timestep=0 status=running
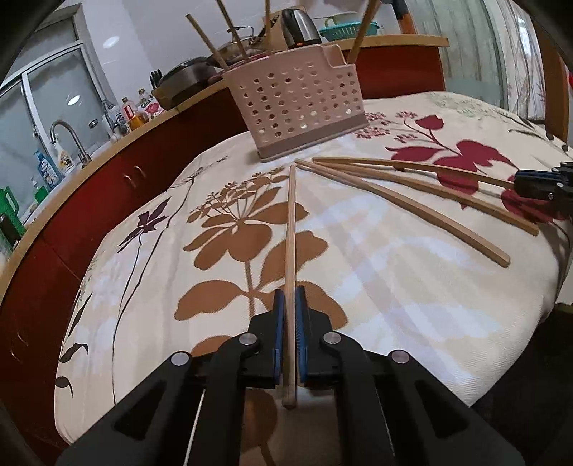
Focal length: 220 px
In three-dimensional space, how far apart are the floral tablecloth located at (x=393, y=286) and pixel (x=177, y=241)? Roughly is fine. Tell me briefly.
Around 23 cm, point to point.

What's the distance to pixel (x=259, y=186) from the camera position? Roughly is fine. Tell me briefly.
Depth: 26 cm.

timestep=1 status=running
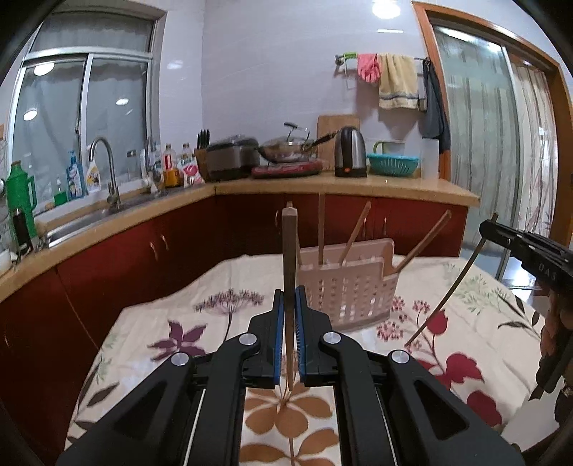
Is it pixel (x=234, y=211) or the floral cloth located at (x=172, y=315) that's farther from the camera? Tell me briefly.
Pixel (x=234, y=211), by depth.

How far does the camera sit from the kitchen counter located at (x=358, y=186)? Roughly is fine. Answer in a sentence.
Its depth is about 74 cm.

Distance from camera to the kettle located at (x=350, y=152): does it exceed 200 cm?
no

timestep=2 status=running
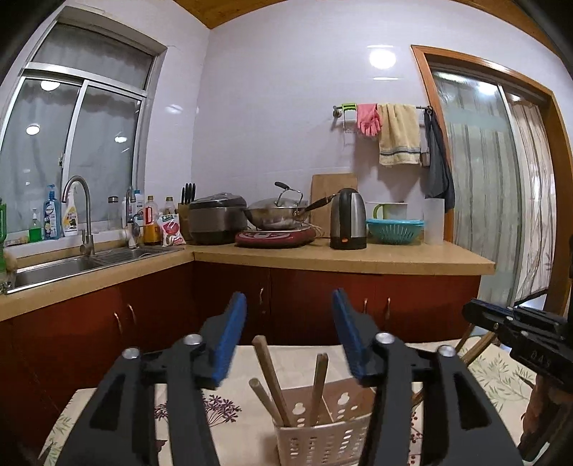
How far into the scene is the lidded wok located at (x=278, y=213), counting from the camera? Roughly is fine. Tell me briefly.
93 cm from the camera.

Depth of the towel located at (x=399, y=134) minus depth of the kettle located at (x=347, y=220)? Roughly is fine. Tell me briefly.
By about 14 cm.

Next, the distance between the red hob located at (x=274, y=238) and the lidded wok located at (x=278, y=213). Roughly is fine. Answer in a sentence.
It's about 13 cm.

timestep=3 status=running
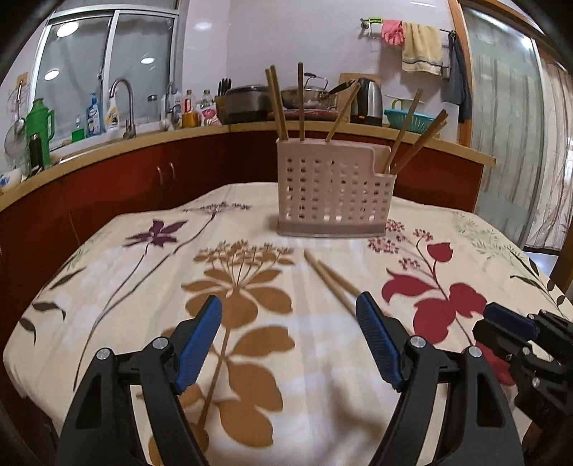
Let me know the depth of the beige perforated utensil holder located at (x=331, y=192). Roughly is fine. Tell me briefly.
Roughly 31 cm from the viewpoint.

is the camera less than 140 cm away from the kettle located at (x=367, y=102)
yes

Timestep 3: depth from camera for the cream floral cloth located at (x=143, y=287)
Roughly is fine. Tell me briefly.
Close to 23 cm.

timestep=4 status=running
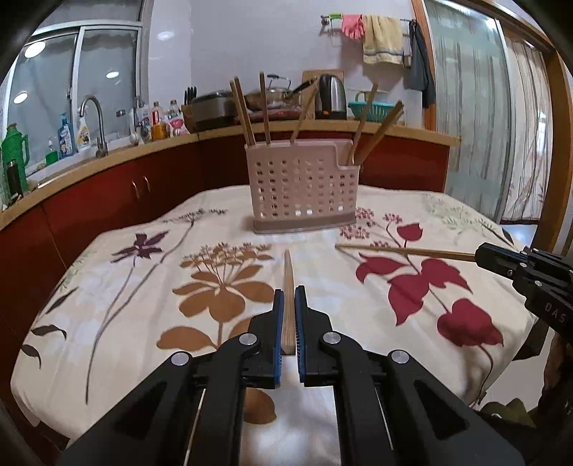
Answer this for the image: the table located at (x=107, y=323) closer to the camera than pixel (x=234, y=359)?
no

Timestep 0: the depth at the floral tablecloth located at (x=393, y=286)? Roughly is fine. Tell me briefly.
Looks like 12 cm.

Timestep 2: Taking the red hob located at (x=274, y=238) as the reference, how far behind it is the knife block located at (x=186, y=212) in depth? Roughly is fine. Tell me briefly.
24 cm, approximately.

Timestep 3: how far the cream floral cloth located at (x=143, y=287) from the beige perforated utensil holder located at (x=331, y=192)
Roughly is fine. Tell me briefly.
Straight line: 29 cm.

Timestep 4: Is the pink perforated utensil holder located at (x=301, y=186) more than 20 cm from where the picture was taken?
yes

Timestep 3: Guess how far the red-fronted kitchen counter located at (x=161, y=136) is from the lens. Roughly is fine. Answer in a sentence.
It's about 64 cm away.

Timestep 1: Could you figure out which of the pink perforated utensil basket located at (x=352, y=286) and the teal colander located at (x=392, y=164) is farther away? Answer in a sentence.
The teal colander sits farther back.

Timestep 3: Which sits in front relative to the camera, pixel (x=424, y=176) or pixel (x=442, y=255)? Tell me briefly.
Pixel (x=442, y=255).

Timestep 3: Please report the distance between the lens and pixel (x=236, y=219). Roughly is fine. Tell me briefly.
40 cm or so.

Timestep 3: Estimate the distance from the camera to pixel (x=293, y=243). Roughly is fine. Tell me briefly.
33 cm, roughly.

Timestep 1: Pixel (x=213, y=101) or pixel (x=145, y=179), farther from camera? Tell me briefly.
pixel (x=213, y=101)

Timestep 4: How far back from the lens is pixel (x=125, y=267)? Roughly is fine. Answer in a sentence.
It's about 29 cm away.

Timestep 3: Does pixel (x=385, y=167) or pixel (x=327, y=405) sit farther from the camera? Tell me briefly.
Probably pixel (x=385, y=167).

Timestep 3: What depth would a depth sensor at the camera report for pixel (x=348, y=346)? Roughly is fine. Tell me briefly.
17 cm from the camera.

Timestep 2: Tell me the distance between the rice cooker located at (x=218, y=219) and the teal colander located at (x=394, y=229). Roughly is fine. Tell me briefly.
About 79 cm.

